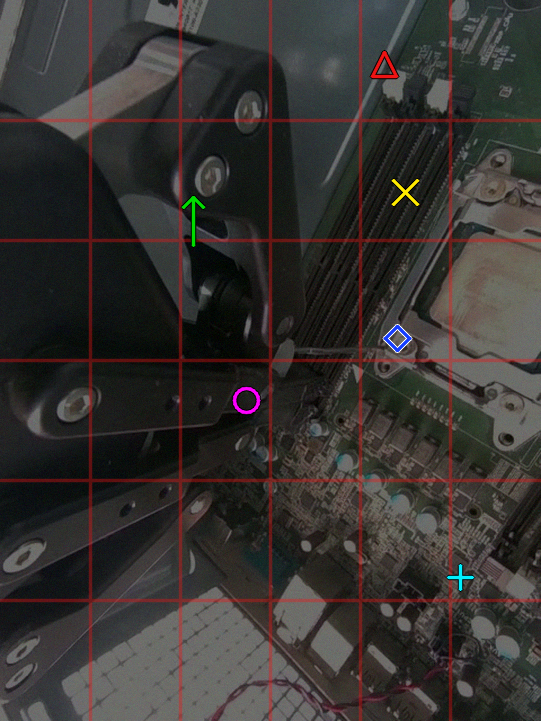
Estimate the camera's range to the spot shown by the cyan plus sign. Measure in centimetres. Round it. 18
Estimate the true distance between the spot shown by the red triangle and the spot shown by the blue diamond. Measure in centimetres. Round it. 12
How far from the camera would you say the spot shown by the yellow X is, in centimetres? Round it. 19
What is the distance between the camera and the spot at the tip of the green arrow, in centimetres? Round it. 7
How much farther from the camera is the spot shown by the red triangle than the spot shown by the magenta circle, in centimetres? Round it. 8
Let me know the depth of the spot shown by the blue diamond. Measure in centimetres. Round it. 19
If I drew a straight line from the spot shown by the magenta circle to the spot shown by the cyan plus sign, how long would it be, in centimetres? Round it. 13
